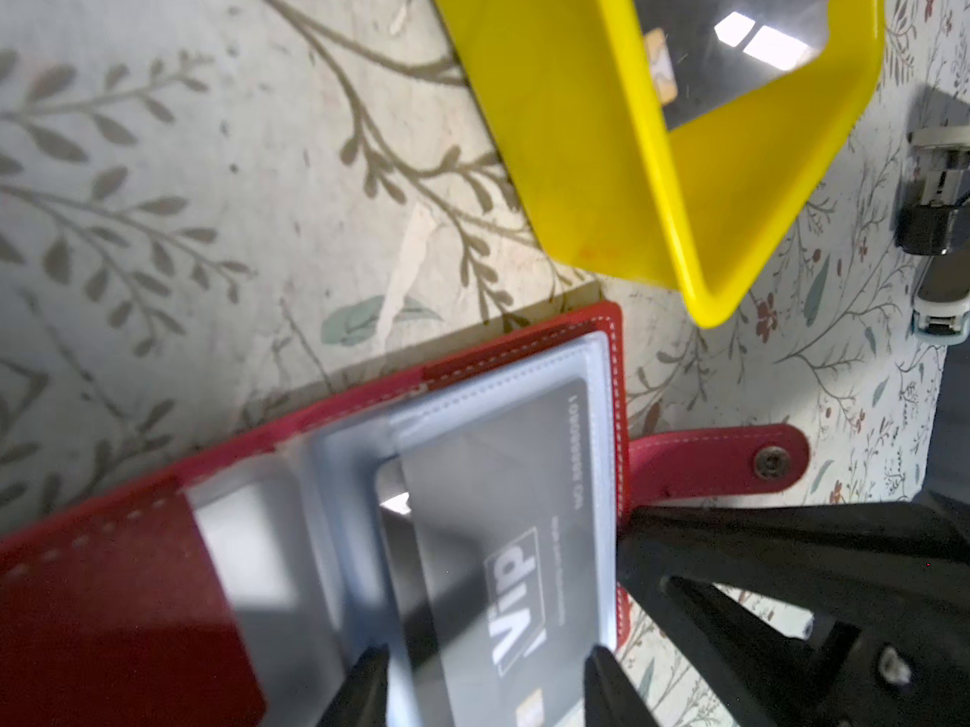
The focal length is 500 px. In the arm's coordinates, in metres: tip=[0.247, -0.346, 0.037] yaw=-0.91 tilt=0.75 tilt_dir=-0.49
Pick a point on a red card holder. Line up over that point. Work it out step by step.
Red card holder: at (35, 693)
Where the gripper would land: (464, 659)
Gap right in the picture ≈ -0.062 m
Gap up in the picture ≈ 0.023 m (as if seen from straight overhead; perspective puts the point's pixel below the landing spot)
Picture right, in the arm's axes = (cos(yaw), sin(yaw)) = (cos(-0.91), sin(-0.91)) = (0.614, -0.790)
Picture up, in the arm's axes = (-sin(yaw), cos(yaw)) = (0.790, 0.614)
Move = gap right × picture right + gap up × picture up = -0.062 × (0.614, -0.790) + 0.023 × (0.790, 0.614) = (-0.020, 0.063) m
Goal = tip + move = (0.247, -0.346) + (-0.020, 0.063) = (0.227, -0.283) m
Length of the move = √((-0.020)² + 0.063²) = 0.066 m
Lined up to begin with (within 0.02 m)? 0.066 ≥ 0.02, so no
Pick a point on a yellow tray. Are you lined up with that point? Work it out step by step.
Yellow tray: at (672, 209)
Where the gripper would land: (464, 659)
Gap right in the picture ≈ 0.016 m
Gap up in the picture ≈ 0.078 m
Picture right, in the arm's axes = (cos(yaw), sin(yaw)) = (cos(-0.91), sin(-0.91)) = (0.614, -0.790)
Picture up, in the arm's axes = (-sin(yaw), cos(yaw)) = (0.790, 0.614)
Move = gap right × picture right + gap up × picture up = 0.016 × (0.614, -0.790) + 0.078 × (0.790, 0.614) = (0.071, 0.035) m
Goal = tip + move = (0.247, -0.346) + (0.071, 0.035) = (0.318, -0.311) m
Length of the move = √(0.071² + 0.035²) = 0.079 m
Lined up (within 0.02 m)? 0.079 ≥ 0.02, so no
